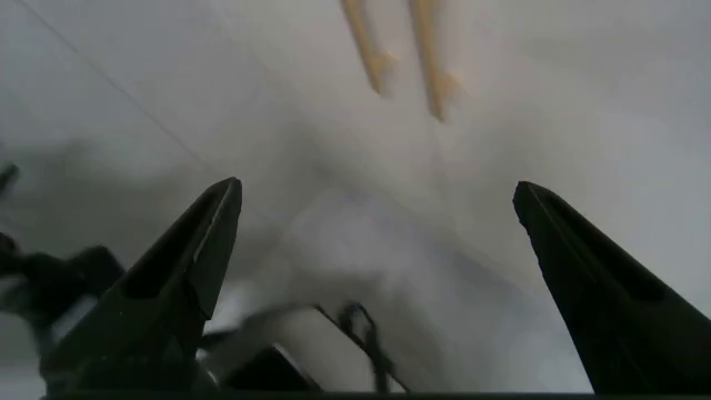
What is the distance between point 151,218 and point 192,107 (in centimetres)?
24.8

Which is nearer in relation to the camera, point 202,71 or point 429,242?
point 202,71

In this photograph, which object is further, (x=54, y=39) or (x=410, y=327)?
(x=410, y=327)

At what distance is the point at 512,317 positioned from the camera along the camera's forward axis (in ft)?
2.411

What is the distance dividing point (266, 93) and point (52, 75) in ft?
1.118

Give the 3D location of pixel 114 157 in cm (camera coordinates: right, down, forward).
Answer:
(-40.8, -7.0, 61.5)

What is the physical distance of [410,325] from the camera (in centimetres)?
80.0

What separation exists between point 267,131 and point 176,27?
0.279 meters

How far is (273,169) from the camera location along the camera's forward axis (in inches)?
34.65

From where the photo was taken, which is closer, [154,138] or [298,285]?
[154,138]

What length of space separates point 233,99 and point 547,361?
0.778 meters

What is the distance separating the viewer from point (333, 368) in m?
0.677

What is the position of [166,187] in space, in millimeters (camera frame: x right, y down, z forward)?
(-369, -21, 711)

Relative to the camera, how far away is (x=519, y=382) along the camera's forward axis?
0.683 m

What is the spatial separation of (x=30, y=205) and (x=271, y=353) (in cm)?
47.5

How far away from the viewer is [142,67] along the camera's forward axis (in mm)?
564

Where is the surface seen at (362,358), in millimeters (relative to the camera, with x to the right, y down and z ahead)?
(16, 301, 680)

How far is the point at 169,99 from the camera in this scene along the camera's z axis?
2.029 ft

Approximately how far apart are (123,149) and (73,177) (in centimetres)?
8.6

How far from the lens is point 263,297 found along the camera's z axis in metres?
0.972

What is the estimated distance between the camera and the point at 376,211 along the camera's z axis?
96.4 centimetres
